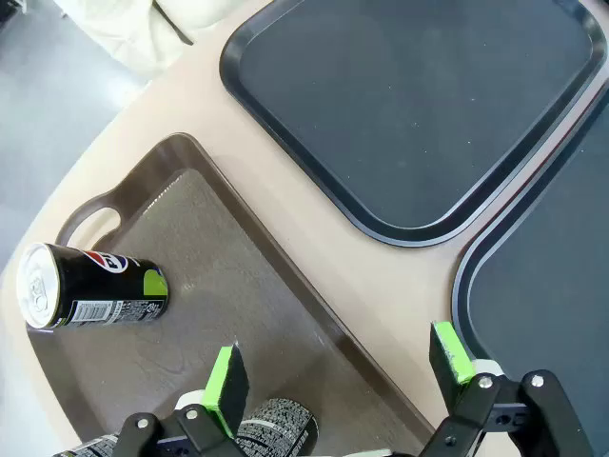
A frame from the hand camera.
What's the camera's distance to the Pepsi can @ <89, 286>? The camera is 7.1 in from the Pepsi can @ <89, 286>.
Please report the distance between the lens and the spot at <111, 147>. I'd say 12.0 in.
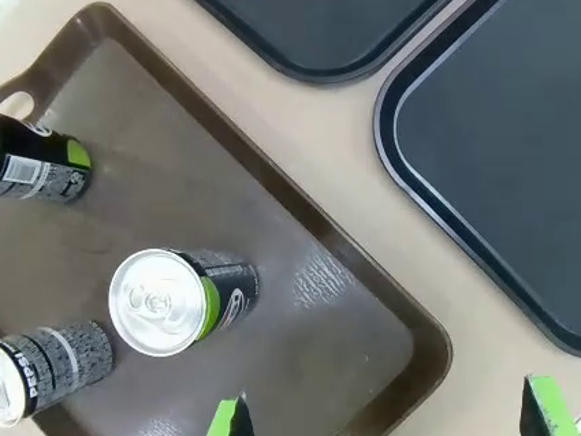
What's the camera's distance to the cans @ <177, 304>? The camera is 9.0 in from the cans @ <177, 304>.
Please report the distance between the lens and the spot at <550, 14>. I'd say 12.5 in.
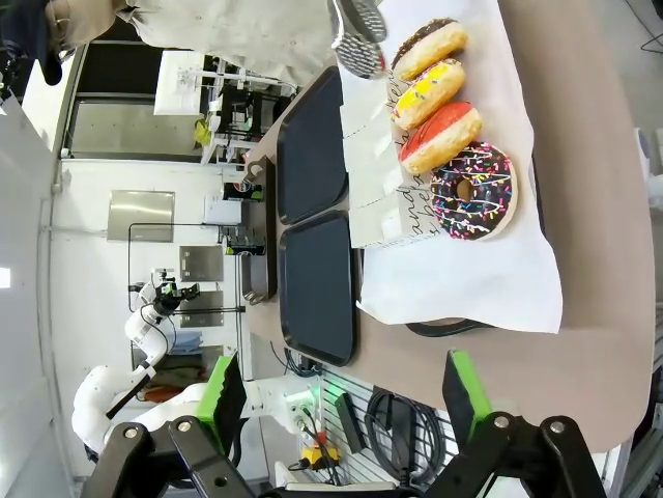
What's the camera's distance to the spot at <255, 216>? The camera is 43.4 in from the spot at <255, 216>.
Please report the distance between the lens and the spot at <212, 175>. I'd say 160.6 in.
